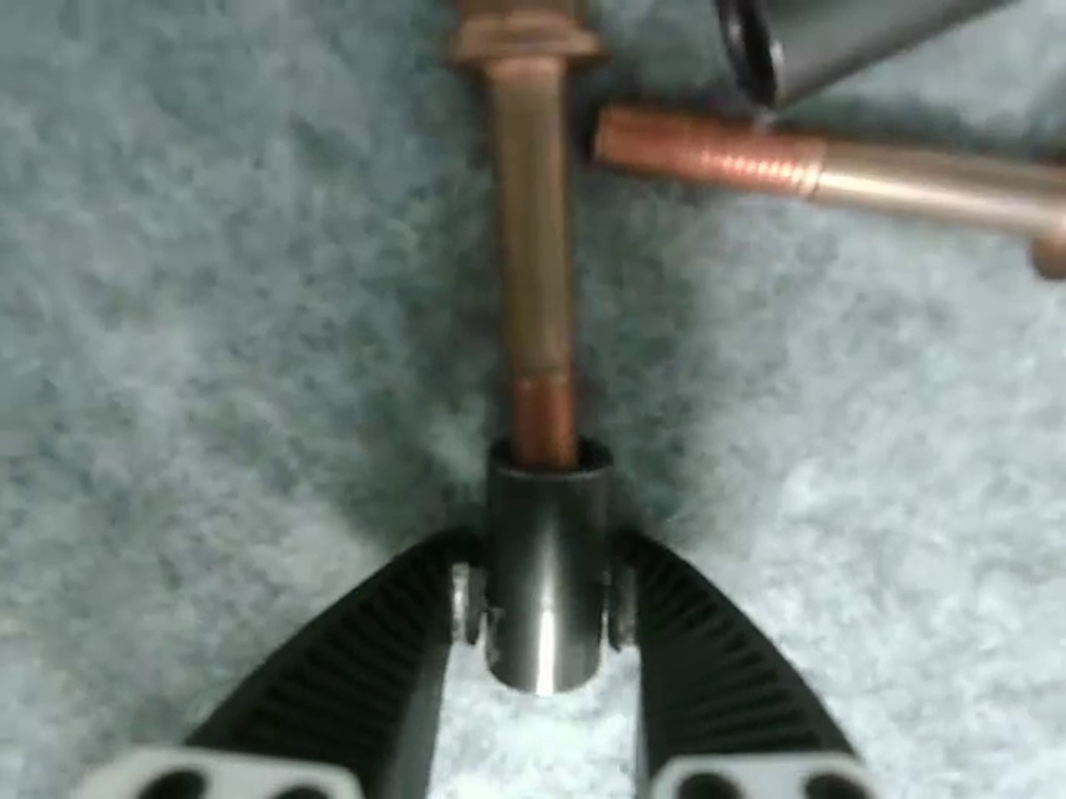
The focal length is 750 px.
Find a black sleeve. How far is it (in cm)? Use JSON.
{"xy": [548, 501], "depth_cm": 10.3}
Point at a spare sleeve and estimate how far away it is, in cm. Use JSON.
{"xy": [833, 34], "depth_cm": 8.9}
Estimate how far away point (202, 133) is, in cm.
11.1
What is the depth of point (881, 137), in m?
0.109
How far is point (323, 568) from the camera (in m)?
0.135
